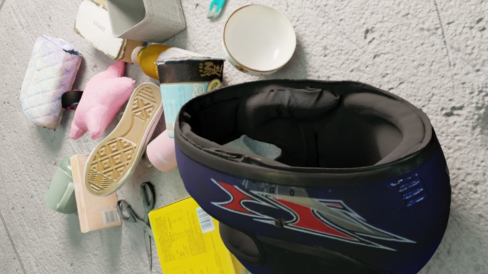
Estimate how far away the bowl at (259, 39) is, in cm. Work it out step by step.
Opposite edges: (222, 39), (296, 39)
Physical span across the line of sight ≈ 11.6 cm
Span in the image = 296 - 222 = 74 px
Focal length ≈ 470 px
Distance from the camera = focal length × physical span / span in the image = 470 × 11.6 / 74 = 73.7 cm
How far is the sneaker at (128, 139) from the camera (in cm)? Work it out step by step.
Opposite edges: (160, 89), (88, 192)
Physical span across the line of sight ≈ 24.2 cm
Span in the image = √((160 - 88)² + (192 - 89)²) = 126 px
Distance from the camera = focal length × physical span / span in the image = 470 × 24.2 / 126 = 90.3 cm
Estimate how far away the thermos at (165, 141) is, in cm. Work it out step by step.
Opposite edges: (213, 80), (162, 171)
Physical span across the line of sight ≈ 18.3 cm
Span in the image = √((213 - 162)² + (171 - 80)²) = 104 px
Distance from the camera = focal length × physical span / span in the image = 470 × 18.3 / 104 = 82.7 cm
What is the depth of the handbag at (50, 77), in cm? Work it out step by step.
Opposite edges: (63, 39), (33, 122)
Physical span across the line of sight ≈ 20.4 cm
Span in the image = √((63 - 33)² + (122 - 39)²) = 88 px
Distance from the camera = focal length × physical span / span in the image = 470 × 20.4 / 88 = 109.0 cm
